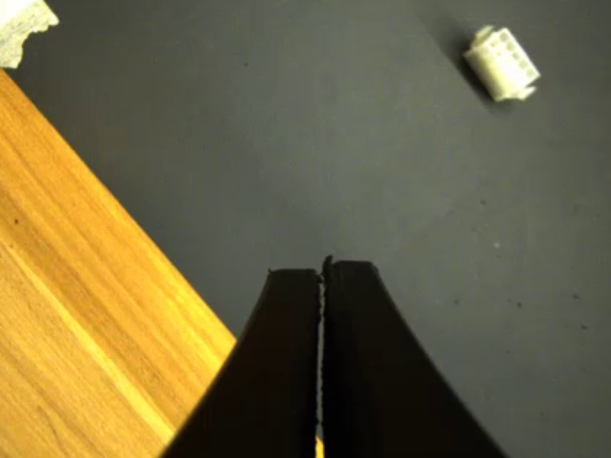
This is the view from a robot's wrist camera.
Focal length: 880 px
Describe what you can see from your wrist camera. My dark gripper fingers reach up from the bottom of the view, nearly closed, over a dark grey surface. A wooden surface with visible grain fills the lower left, and a small white plastic piece that looks like a connector lies at the upper right. A torn-looking pale scrap shows in the top left corner.
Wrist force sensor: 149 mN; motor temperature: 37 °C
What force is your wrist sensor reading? My wrist force sensor reads 149 mN.
From the camera, how far is pixel (594, 265)? Roughly is fine. Tell me briefly. 13 in.
What's the range from the camera to pixel (351, 127)? Roughly is fine. Tell me briefly. It's roughly 13 in from the lens.
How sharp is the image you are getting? Slightly soft and blurry
How far back from the lens is pixel (210, 98)? Roughly is fine. Tell me briefly. Maybe 12 in.
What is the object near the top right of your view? A small white plastic connector
How far is the terminal located at (501, 64) from where the picture was taken? Roughly is fine. Tell me briefly. Somewhere near 12 in.
